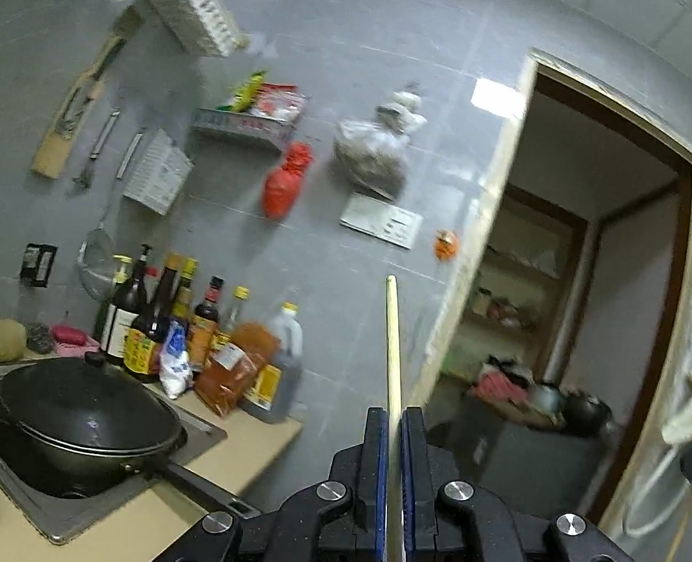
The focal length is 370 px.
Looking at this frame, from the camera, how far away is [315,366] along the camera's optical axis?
82.4 centimetres

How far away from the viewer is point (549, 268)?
2.001 meters

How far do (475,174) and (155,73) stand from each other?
31.27 inches

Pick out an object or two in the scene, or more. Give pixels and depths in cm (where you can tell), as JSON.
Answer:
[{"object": "wooden chopstick", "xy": [392, 353]}, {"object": "black wok", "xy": [84, 406], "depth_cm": 37.0}]

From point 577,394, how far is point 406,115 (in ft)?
3.958

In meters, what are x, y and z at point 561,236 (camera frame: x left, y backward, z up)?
(-1.364, -2.045, 0.324)

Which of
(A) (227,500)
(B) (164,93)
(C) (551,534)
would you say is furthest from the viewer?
(B) (164,93)

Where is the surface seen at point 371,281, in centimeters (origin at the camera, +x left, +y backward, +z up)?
(-5.8, -83.5, 0.0)

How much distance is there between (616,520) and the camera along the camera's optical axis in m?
0.658

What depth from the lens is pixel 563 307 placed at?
1.881m

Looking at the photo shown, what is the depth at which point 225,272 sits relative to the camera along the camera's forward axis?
0.879 metres

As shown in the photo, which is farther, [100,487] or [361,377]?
[361,377]

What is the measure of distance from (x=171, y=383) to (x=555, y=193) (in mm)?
2242

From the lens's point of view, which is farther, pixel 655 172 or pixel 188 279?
pixel 655 172

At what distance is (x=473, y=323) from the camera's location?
2.077 meters

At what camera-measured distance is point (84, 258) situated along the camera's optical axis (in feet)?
2.084

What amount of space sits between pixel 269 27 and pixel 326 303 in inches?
34.23

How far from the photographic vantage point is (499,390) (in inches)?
67.26
